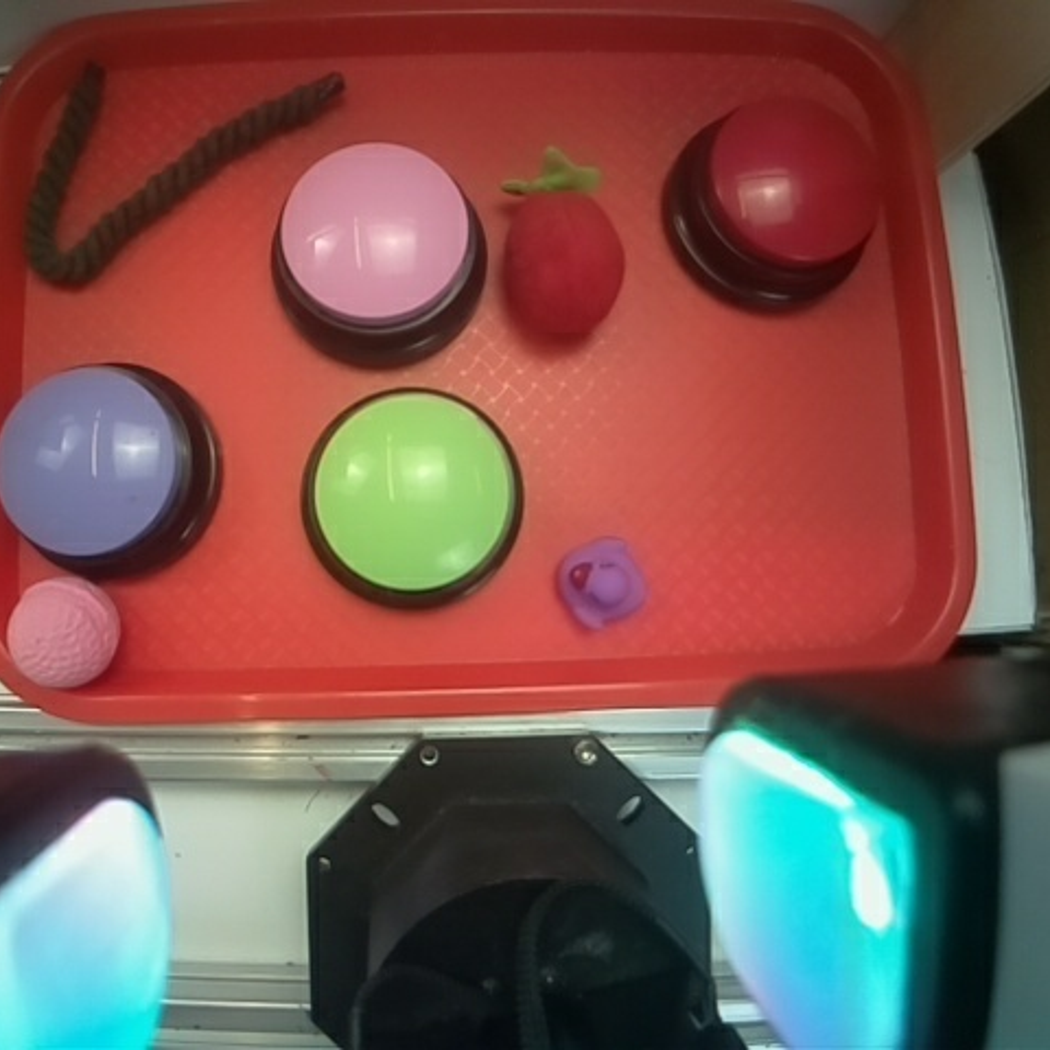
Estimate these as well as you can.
How far off is the pink button at (379,243) from the red tray at (913,329), in millimeters? Return JSON.
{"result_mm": 230}
What's the minimum gripper opening that fits around the pink button at (379,243), in millimeters? Return JSON.
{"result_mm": 74}
How wide is the pink ball at (64,631) from the gripper's point of view, in millimeters? Return JSON.
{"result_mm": 39}
Estimate the real-world distance between the blue button at (103,460) and the pink ball at (64,631). [millimeters] Return JSON.
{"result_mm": 62}
